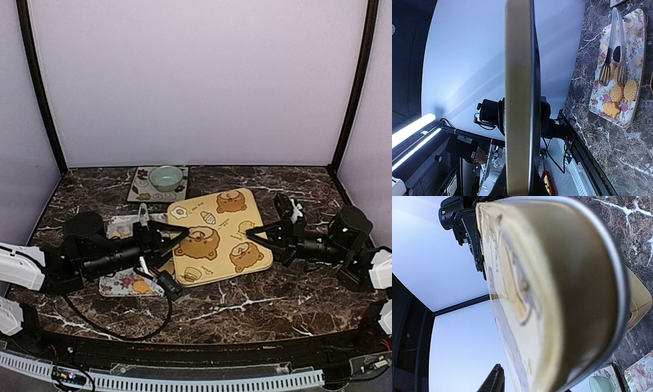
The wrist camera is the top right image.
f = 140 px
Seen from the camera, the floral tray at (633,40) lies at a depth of 254 millimetres.
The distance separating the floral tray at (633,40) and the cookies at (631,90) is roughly 131 millimetres.
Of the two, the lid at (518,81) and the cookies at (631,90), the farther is the cookies.
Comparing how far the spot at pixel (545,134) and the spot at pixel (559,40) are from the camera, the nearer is the spot at pixel (545,134).
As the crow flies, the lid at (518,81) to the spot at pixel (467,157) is 1034 millimetres.
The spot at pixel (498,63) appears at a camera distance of 756 millimetres.
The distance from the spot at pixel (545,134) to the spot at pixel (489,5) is 754 millimetres.
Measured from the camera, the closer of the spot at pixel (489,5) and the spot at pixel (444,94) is the spot at pixel (489,5).
